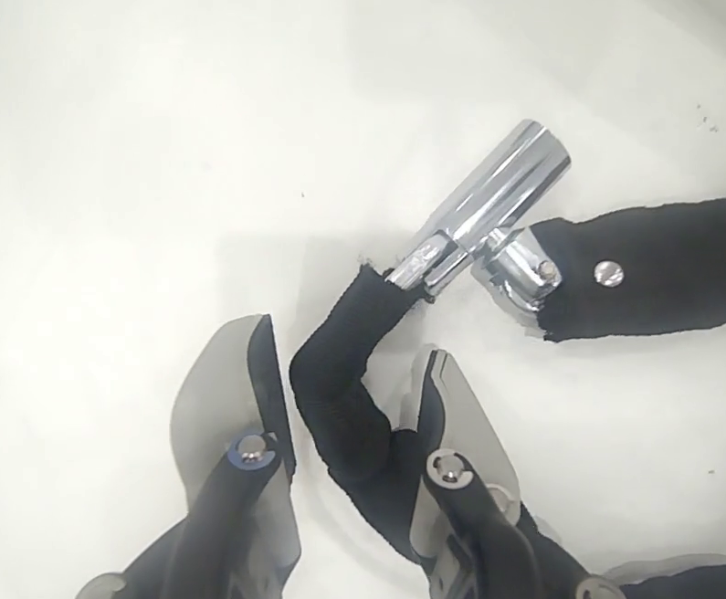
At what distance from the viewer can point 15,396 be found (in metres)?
0.366

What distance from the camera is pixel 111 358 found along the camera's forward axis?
1.127 ft

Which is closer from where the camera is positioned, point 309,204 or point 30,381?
point 309,204

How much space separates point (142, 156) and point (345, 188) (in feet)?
0.506

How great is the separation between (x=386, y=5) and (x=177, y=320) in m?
0.253

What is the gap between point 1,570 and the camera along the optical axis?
1.272 feet

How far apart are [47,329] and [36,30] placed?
0.228 m

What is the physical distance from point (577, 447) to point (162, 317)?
0.319 m

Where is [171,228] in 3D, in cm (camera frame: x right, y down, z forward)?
(-14.0, -5.2, 32.6)

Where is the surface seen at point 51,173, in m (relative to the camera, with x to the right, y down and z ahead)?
(-0.242, -0.099, 0.344)

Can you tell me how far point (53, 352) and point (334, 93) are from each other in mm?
304

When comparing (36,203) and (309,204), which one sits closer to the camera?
(309,204)

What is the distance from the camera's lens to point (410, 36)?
0.950ft

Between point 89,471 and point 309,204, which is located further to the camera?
point 89,471

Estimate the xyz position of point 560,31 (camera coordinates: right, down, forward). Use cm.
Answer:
(11.6, -15.7, 27.5)

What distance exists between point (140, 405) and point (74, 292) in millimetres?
105

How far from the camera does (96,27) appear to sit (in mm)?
328

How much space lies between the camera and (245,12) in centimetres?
30.7

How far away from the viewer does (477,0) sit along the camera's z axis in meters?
0.282

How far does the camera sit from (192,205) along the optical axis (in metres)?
0.322

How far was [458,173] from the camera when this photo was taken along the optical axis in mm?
289
